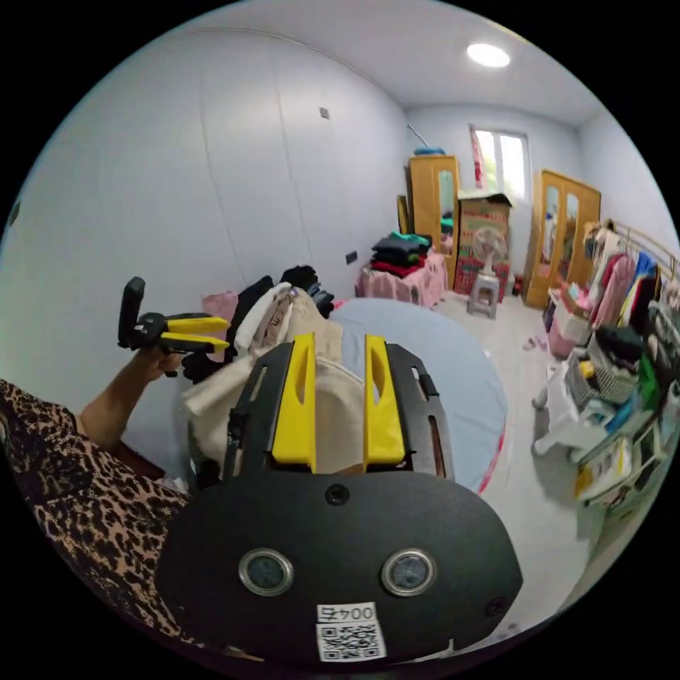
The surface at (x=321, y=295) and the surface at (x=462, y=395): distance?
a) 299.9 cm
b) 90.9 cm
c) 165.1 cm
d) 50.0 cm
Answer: b
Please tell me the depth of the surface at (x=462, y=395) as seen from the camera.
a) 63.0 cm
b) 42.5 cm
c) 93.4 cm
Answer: a
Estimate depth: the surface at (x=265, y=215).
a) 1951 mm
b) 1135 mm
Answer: b
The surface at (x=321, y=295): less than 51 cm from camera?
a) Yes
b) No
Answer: b
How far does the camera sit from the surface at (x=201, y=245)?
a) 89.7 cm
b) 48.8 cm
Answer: a
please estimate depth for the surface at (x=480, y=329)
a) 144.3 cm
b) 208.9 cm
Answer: b
